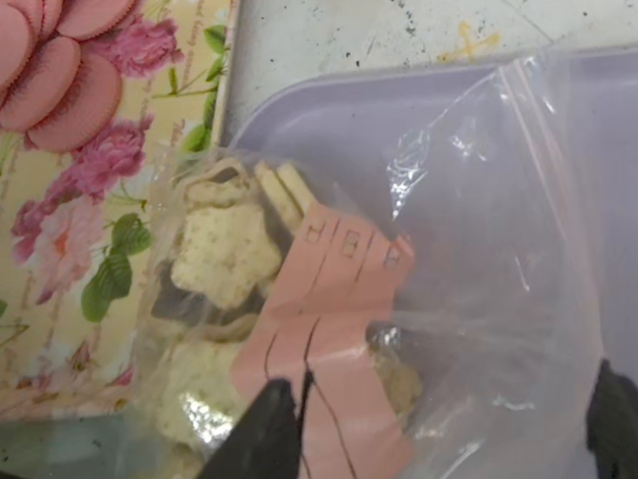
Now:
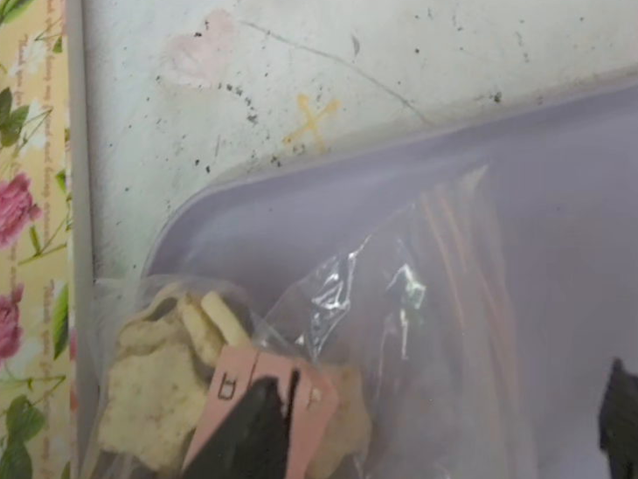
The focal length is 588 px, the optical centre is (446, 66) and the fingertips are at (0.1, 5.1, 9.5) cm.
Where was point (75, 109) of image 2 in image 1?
out of view
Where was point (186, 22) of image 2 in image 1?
out of view
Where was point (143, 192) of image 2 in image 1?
[288, 67]
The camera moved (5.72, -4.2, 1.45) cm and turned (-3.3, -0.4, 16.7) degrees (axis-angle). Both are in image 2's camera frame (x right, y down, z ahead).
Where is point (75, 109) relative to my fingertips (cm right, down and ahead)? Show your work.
Same point in image 1: out of view, so can't triangulate
Estimated depth ≈ 24.9 cm
Right of the camera = (x − centre x) × depth / focal length = (75 − 446) × 24.9 / 588 = -15.7 cm
Down from the camera = (y − centre y) × depth / focal length = (109 − 66) × 24.9 / 588 = 1.8 cm
From the fingertips = (right, down, depth) − fingertips = (-15.7, 1.8, 24.9) − (0.1, 5.1, 9.5) = (-15.8, -3.3, 15.4) cm
If I closed now, would that point be between the fingertips? no
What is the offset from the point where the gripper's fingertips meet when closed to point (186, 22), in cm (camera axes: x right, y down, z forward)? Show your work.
Same point in image 1: out of view, so can't triangulate
Estimated depth ≈ 25.7 cm
Right of the camera = (x − centre x) × depth / focal length = (186 − 446) × 25.7 / 588 = -11.4 cm
Down from the camera = (y − centre y) × depth / focal length = (22 − 66) × 25.7 / 588 = -1.9 cm
From the fingertips = (right, down, depth) − fingertips = (-11.4, -1.9, 25.7) − (0.1, 5.1, 9.5) = (-11.5, -7.0, 16.2) cm
If I closed now, would that point be between the fingertips? no
